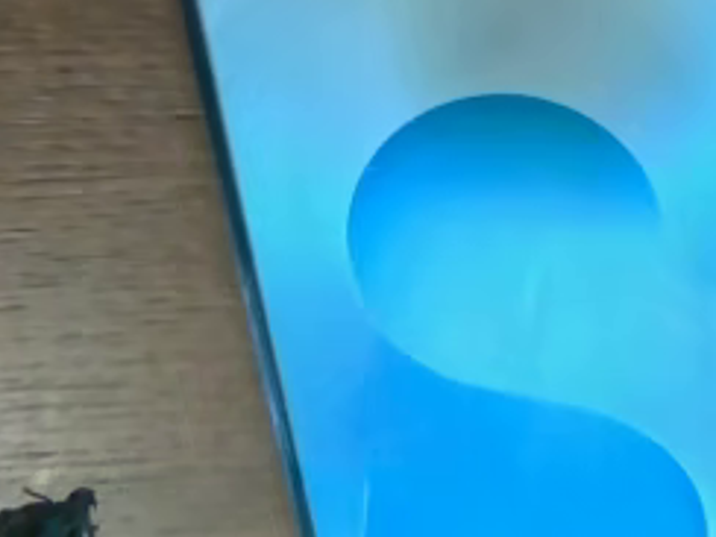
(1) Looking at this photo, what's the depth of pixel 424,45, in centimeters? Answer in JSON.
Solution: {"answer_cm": 12.0}
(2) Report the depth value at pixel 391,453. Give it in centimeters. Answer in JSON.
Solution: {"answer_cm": 14.8}
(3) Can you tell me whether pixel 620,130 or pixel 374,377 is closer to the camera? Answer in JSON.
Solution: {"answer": "pixel 620,130"}
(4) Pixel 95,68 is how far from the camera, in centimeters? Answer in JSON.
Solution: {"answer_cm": 14.1}
